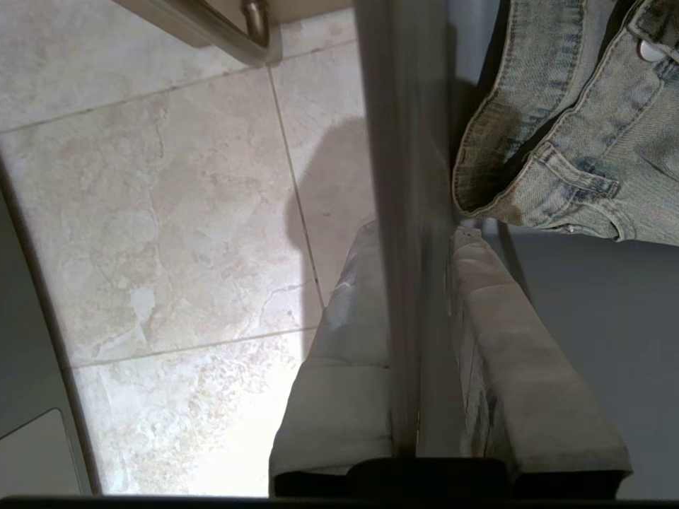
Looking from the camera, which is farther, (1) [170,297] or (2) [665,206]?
(1) [170,297]

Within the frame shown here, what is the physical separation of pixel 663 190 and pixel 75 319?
797 mm

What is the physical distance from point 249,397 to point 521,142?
0.580 meters

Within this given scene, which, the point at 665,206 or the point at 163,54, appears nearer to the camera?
the point at 665,206

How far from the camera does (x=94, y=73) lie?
747 mm

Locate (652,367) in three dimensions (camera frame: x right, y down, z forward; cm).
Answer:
(17.3, 6.3, 23.7)

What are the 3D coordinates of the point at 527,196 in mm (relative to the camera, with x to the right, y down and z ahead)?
(101, -31, 238)

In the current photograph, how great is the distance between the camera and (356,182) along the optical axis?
66.4cm

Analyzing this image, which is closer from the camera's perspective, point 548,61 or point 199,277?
point 548,61

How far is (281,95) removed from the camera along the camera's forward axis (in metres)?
0.696

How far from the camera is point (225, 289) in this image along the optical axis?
0.703m

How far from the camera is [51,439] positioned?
68.3 centimetres

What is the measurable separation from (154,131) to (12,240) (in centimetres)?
25.1

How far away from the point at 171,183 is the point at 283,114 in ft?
0.663

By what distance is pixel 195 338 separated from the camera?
71.3 cm

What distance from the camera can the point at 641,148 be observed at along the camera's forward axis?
22.0 cm

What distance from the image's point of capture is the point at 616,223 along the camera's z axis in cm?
23.8

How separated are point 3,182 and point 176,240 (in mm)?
293

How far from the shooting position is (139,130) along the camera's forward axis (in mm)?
734

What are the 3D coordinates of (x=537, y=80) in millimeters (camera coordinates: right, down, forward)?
(97, -85, 217)

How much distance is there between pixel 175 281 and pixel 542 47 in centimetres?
63.0
